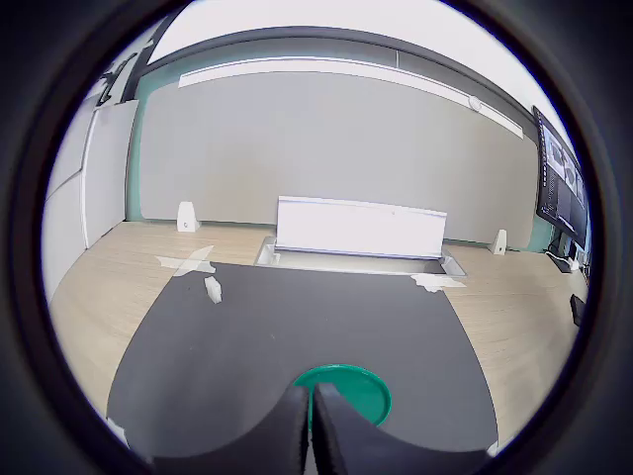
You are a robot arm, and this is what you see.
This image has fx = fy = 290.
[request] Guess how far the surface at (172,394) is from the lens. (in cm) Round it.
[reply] Roughly 17 cm.
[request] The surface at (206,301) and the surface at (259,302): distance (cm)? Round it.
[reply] Roughly 7 cm in a straight line.
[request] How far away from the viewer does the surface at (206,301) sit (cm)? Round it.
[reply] It's about 31 cm away.
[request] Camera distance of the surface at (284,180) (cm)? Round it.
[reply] 47 cm or so.
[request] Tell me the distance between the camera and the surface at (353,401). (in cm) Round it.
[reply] The camera is 20 cm from the surface at (353,401).
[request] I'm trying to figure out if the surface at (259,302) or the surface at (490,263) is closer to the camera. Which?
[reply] The surface at (259,302) is closer.
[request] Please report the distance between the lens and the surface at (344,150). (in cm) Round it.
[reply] The depth is 45 cm.
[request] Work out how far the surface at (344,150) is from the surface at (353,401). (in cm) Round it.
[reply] 39 cm
